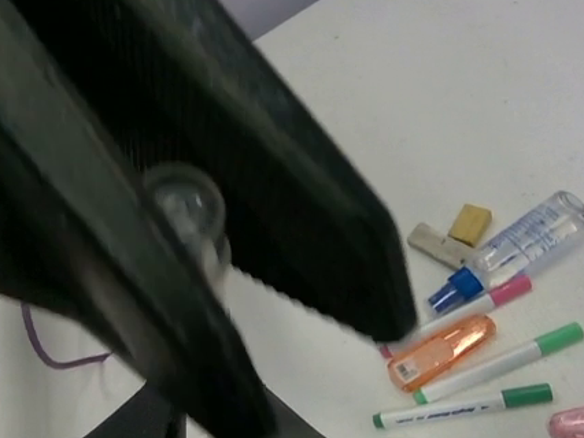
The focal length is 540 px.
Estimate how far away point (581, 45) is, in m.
0.472
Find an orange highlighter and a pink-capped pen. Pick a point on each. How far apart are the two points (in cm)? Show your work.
Orange highlighter: pixel (446, 346), depth ≈ 40.5 cm
Pink-capped pen: pixel (520, 285), depth ≈ 40.2 cm
Gap in the image plane ≈ 7.2 cm
Depth gap = 40.5 - 40.2 = 0.3 cm
Distance = √(gap in the image plane² + depth gap²) = √(7.2² + 0.3²) = 7.2 cm
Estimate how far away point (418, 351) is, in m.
0.412
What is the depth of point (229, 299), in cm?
53.7
